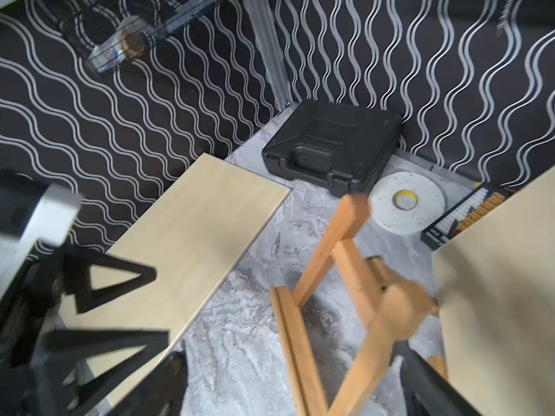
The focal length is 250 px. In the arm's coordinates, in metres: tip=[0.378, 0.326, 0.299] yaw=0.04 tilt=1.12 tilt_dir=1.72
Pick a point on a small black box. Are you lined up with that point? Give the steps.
Small black box: at (333, 144)
Spot straight below the gripper: (336, 405)
Offset right in the picture ~ 0.028 m
Offset up in the picture ~ 0.385 m
Picture right, in the arm's axes = (cos(yaw), sin(yaw)) = (cos(0.04), sin(0.04)) = (0.999, 0.040)
Picture up, in the arm's axes = (-sin(yaw), cos(yaw)) = (-0.040, 0.999)
Move = offset right * picture right + offset up * picture up = 0.028 * (0.999, 0.040) + 0.385 * (-0.040, 0.999) = (0.013, 0.386) m
Goal = tip + move = (0.378, 0.326) + (0.013, 0.386) = (0.391, 0.712) m
Length of the move = sqrt(0.013**2 + 0.386**2) = 0.386 m
Lined up (within 0.02 m)? 0.386 >= 0.02, so no
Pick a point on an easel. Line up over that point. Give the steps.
Easel: at (394, 305)
Spot straight below the gripper: (336, 405)
Offset right in the picture ~ 0.047 m
Offset up in the picture ~ 0.035 m
Picture right, in the arm's axes = (cos(yaw), sin(yaw)) = (cos(0.04), sin(0.04)) = (0.999, 0.040)
Picture up, in the arm's axes = (-sin(yaw), cos(yaw)) = (-0.040, 0.999)
Move = offset right * picture right + offset up * picture up = 0.047 * (0.999, 0.040) + 0.035 * (-0.040, 0.999) = (0.046, 0.037) m
Goal = tip + move = (0.378, 0.326) + (0.046, 0.037) = (0.424, 0.363) m
Length of the move = sqrt(0.046**2 + 0.037**2) = 0.059 m
Lined up to begin with (within 0.02 m)? 0.059 >= 0.02, so no
